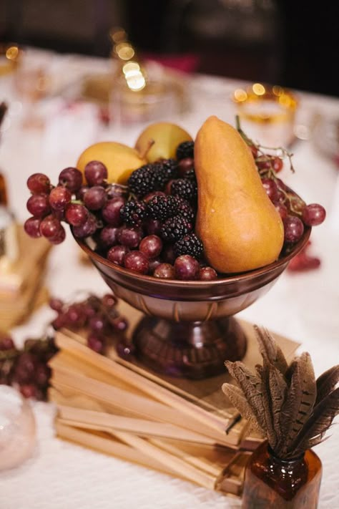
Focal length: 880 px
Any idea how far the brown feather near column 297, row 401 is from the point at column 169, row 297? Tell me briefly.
Approximately 13.7 cm.

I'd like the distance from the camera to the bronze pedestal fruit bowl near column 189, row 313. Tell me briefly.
Looks like 75.5 cm.

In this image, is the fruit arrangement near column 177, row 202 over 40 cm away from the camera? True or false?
True

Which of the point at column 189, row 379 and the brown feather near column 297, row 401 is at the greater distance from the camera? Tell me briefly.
My answer is the point at column 189, row 379.

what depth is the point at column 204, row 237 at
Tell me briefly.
The point at column 204, row 237 sits about 73.5 cm away.

